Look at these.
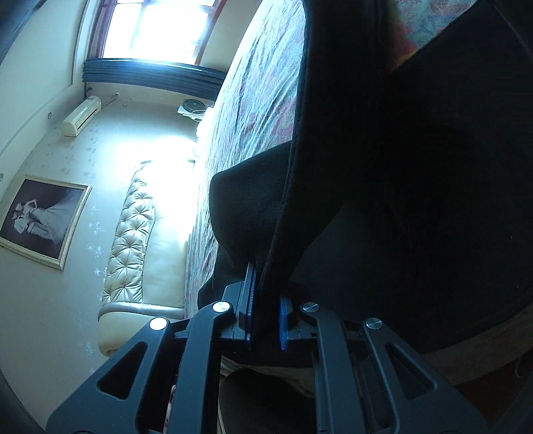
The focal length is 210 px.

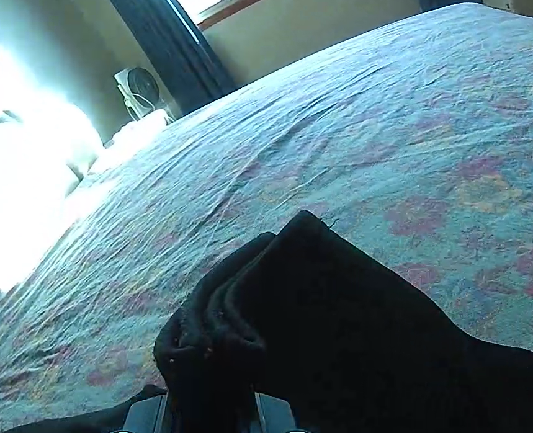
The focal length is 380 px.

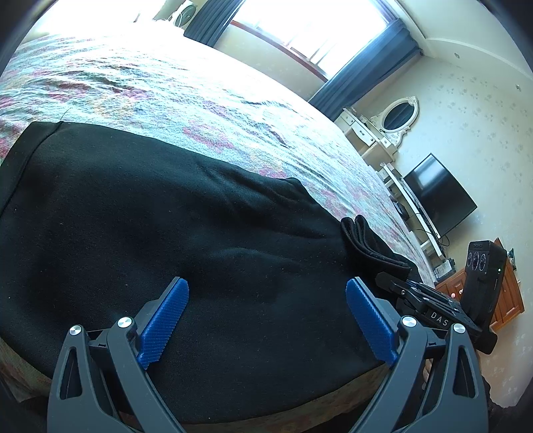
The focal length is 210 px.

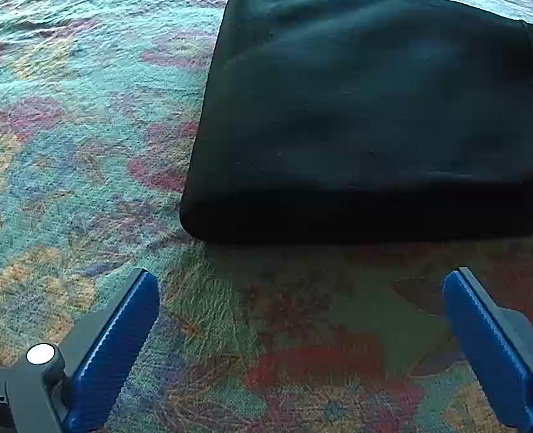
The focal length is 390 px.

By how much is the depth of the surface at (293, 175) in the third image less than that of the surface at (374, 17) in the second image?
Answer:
93.9 in
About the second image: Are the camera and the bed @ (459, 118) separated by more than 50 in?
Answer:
no
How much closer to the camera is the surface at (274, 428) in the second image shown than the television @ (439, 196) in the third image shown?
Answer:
55.1 in
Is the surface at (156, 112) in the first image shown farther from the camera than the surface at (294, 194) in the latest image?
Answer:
yes
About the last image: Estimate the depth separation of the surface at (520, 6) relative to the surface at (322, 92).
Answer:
10.6 in
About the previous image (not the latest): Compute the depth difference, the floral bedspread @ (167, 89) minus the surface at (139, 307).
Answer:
7.8 in
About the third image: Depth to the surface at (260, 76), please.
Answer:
39.0 in
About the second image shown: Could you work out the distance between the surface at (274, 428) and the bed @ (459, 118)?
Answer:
23.3 in
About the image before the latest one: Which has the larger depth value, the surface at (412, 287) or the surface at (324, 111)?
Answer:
the surface at (324, 111)
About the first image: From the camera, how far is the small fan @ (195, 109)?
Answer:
95.0 in
